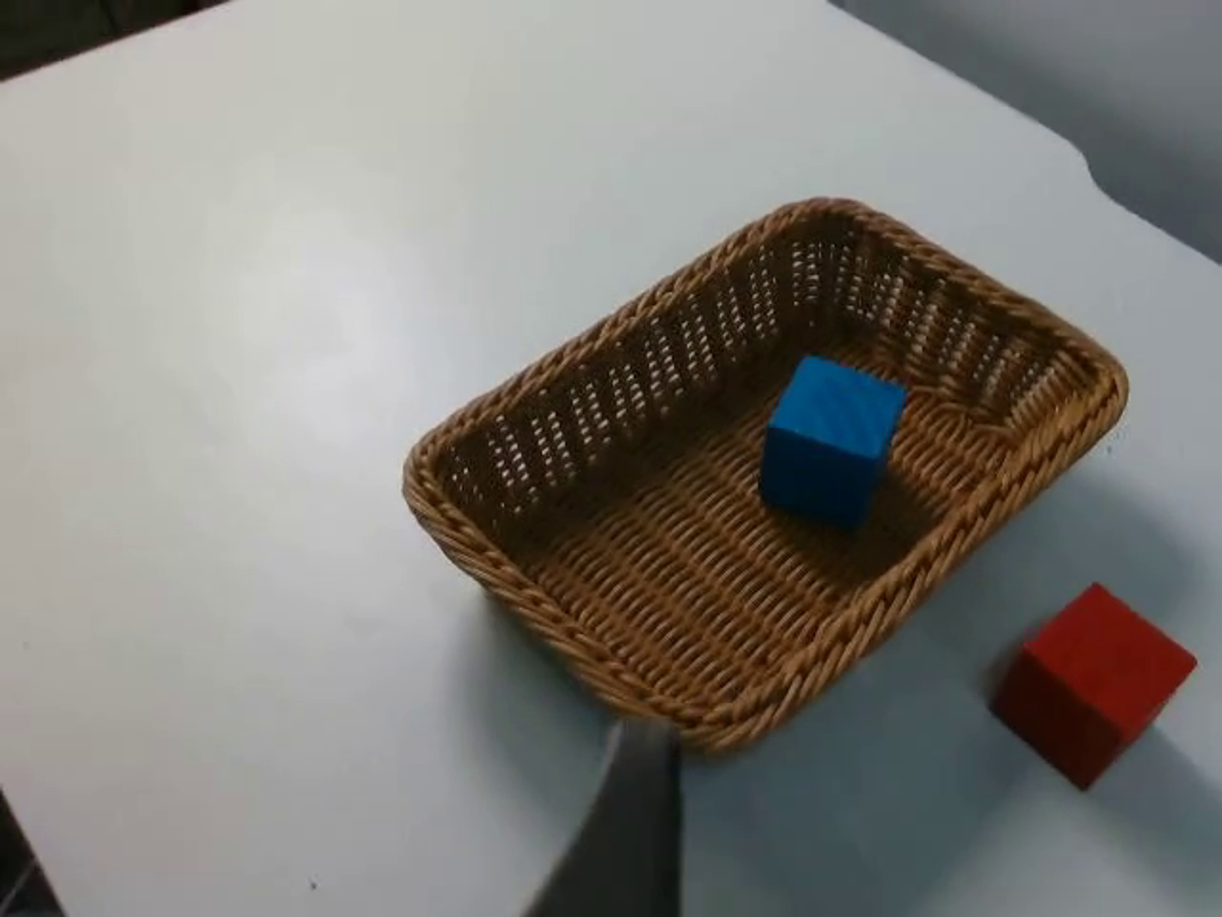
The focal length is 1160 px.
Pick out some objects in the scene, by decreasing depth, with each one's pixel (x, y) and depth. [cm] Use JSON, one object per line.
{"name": "brown wicker basket", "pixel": [604, 491], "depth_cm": 55.2}
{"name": "blue cube", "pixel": [829, 432], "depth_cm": 50.6}
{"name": "red cube", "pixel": [1098, 673], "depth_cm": 44.8}

